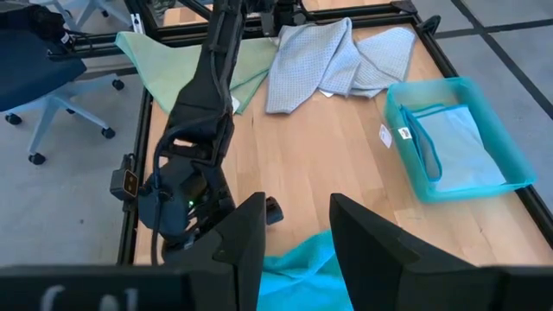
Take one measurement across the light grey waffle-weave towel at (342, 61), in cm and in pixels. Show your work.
True span ≈ 37.2 cm
Edges: (270, 71), (410, 53)
Span in pixels = √((410 − 270)² + (71 − 53)²) = 141 px
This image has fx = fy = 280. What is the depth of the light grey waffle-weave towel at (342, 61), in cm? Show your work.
Depth = focal length × true span / span in pixels = 280 × 37.2 / 141 = 73.9 cm
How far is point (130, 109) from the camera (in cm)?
182.9
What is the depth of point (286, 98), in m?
0.656
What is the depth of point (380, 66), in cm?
70.6
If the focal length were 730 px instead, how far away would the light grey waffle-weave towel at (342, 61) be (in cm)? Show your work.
Depth = focal length × true span / span in pixels = 730 × 37.2 / 141 = 192.6 cm
